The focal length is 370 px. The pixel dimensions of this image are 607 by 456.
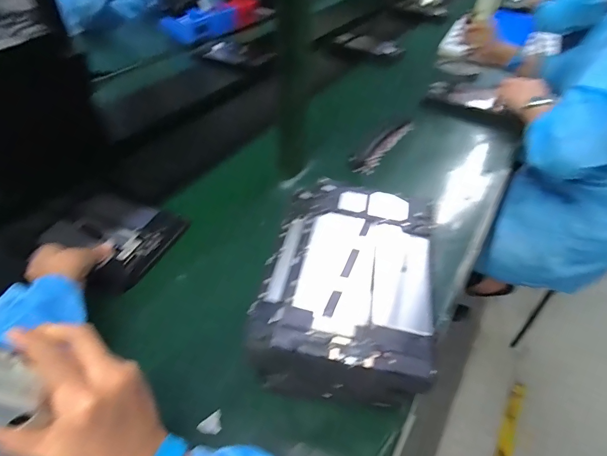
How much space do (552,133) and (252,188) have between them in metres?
0.523

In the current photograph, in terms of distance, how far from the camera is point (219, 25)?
49.95 inches

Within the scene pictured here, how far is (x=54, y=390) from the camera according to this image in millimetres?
243

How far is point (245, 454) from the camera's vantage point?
31.8 cm

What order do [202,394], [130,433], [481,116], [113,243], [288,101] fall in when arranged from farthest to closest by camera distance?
[481,116] → [288,101] → [113,243] → [202,394] → [130,433]

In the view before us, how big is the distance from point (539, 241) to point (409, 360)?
711mm

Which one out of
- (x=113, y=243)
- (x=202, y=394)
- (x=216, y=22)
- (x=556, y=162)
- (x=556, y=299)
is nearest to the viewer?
(x=202, y=394)

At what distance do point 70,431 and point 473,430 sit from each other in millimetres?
1123

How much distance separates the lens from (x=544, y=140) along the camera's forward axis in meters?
0.648

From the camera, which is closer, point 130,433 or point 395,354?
point 130,433

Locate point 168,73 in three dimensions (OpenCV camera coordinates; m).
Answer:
(-0.407, -0.464, 1.129)

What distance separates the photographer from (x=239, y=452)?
317mm

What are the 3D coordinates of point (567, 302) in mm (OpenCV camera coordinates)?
(993, 279, 1403)

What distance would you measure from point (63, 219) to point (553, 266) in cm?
103.3

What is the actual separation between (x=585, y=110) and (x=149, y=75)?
1071 millimetres

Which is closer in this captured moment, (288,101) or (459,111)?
(288,101)

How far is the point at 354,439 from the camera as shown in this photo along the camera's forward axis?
392 mm

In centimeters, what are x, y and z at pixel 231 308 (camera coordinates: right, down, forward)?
(-9.6, 10.6, 49.5)

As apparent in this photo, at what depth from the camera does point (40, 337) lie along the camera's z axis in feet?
0.898

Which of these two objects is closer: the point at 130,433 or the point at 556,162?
the point at 130,433

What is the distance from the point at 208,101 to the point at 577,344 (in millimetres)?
1502

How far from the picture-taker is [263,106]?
1.027m

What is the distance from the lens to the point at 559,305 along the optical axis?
141.1cm
